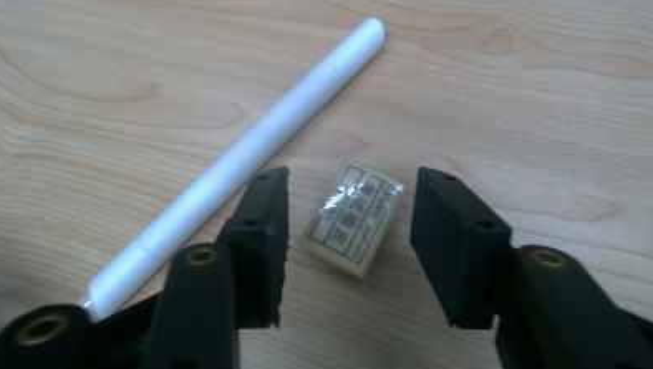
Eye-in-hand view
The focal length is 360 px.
Q: Point (x=509, y=15): more than 300 mm from the lens or not? Yes or no?
A: no
Q: Which of point (x=474, y=280) or the white pen at pixel (x=239, y=161) is the shorter distance from the camera?
A: point (x=474, y=280)
Q: Figure out the depth difference between point (x=274, y=156) and the closer wrapped eraser at pixel (x=352, y=217)
Use mm. Number only.
A: 23
Q: In this picture, how far from the camera is point (x=289, y=270), in mm? Number only.
A: 120
Q: is point (x=345, y=12) closer than 89 mm to the camera
Yes or no?
A: no
Q: Length of the straight line joining the white pen at pixel (x=239, y=161) and point (x=274, y=156), in mm? Number only.
A: 15
Q: Can you tell how far point (x=290, y=253) is from the camera, in mm? Number only.
A: 122
Q: Does point (x=580, y=67) lie beyond 66 mm of the camera? Yes or no?
A: yes
